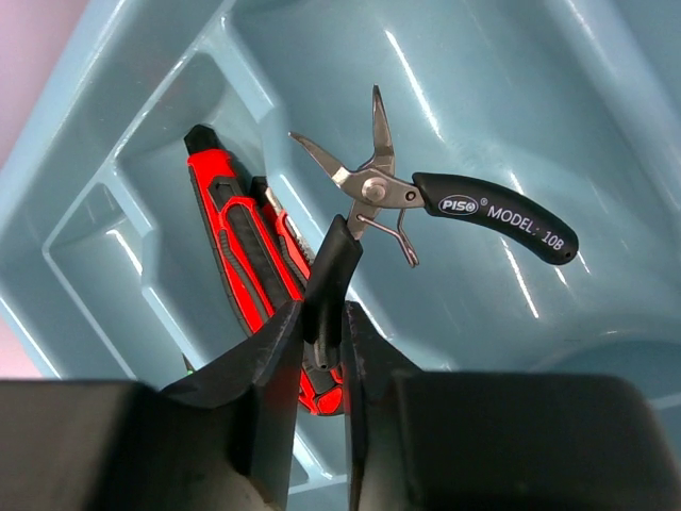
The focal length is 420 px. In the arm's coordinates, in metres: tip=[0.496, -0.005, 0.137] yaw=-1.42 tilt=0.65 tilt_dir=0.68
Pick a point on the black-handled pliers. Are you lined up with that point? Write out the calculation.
Black-handled pliers: pixel (484, 209)
Where the gripper would land if it went straight down: (321, 309)
Offset right in the image ≈ 0.050 m
Offset up in the image ≈ 0.039 m
Image right, in the arm's axes = (cos(yaw), sin(yaw)) = (cos(-1.42), sin(-1.42)) = (0.150, -0.989)
Image up, in the arm's axes = (-sin(yaw), cos(yaw)) = (0.989, 0.150)
Move = offset right × image right + offset up × image up = 0.050 × (0.150, -0.989) + 0.039 × (0.989, 0.150) = (0.046, -0.044) m
Goal = tip + move = (0.496, -0.005) + (0.046, -0.044) = (0.542, -0.049) m
Distance to move = √(0.046² + (-0.044)²) = 0.064 m
Lined up (within 0.02 m)? 0.064 ≥ 0.02, so no
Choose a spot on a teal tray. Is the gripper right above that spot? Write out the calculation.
Teal tray: pixel (596, 96)
Where the gripper would land if it went straight down: (321, 309)
Offset right in the image ≈ 0.079 m
Offset up in the image ≈ 0.072 m
Image right, in the arm's axes = (cos(yaw), sin(yaw)) = (cos(-1.42), sin(-1.42)) = (0.150, -0.989)
Image up, in the arm's axes = (-sin(yaw), cos(yaw)) = (0.989, 0.150)
Move = offset right × image right + offset up × image up = 0.079 × (0.150, -0.989) + 0.072 × (0.989, 0.150) = (0.083, -0.067) m
Goal = tip + move = (0.496, -0.005) + (0.083, -0.067) = (0.579, -0.072) m
Distance to move = √(0.083² + (-0.067)²) = 0.107 m
Lined up (within 0.02 m)? 0.107 ≥ 0.02, so no
